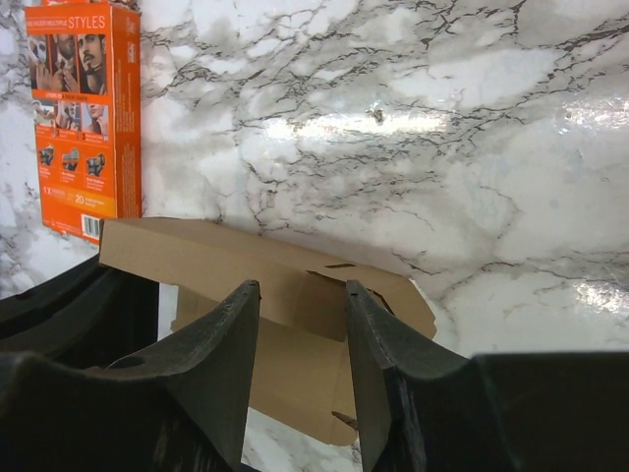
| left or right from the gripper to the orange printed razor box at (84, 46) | left |
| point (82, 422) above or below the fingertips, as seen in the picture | below |
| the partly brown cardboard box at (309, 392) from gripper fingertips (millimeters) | 133 |
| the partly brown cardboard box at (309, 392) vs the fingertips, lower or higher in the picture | lower |
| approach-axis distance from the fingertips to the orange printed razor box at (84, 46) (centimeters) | 19.9 |
